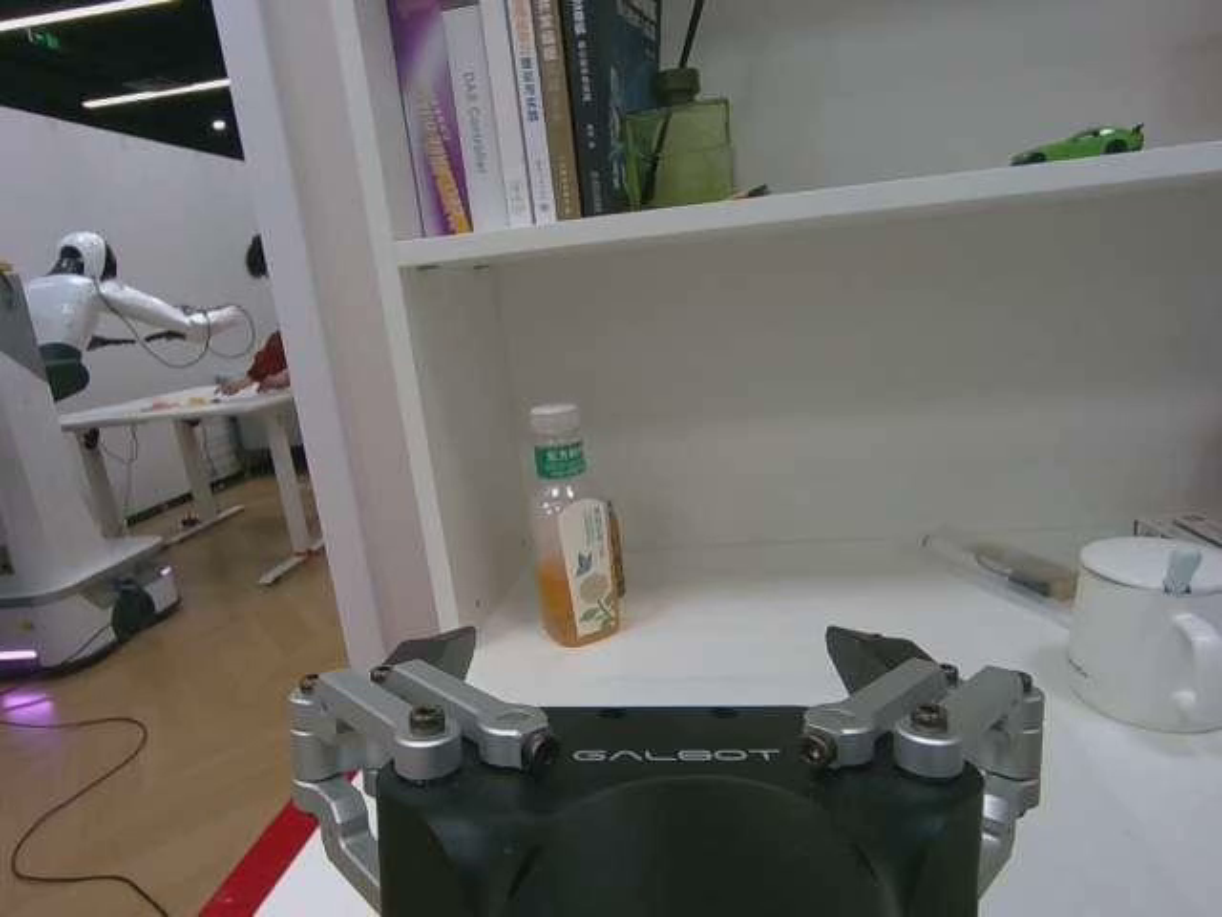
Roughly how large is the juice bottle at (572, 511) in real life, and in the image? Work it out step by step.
True span ≈ 20.4 cm
Edge pixels: (560, 403), (587, 642)
Span in pixels = √((587 - 560)² + (642 - 403)²) = 241 px
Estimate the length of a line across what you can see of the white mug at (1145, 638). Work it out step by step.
True span ≈ 11.7 cm
Edge pixels: (1145, 539), (1145, 726)
Span in pixels = 726 - 539 = 187 px
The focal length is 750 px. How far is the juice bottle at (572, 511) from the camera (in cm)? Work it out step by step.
Distance = focal length · true span / span in pixels = 750 · 20.4 / 241 = 63.5 cm
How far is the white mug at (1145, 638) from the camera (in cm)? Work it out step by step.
Distance = focal length · true span / span in pixels = 750 · 11.7 / 187 = 46.9 cm
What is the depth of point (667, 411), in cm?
80.8
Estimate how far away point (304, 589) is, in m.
2.974
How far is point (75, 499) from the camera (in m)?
2.524
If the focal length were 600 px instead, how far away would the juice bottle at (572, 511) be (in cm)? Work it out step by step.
Distance = focal length · true span / span in pixels = 600 · 20.4 / 241 = 50.8 cm
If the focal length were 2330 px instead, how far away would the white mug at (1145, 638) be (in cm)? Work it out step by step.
Distance = focal length · true span / span in pixels = 2330 · 11.7 / 187 = 145.8 cm
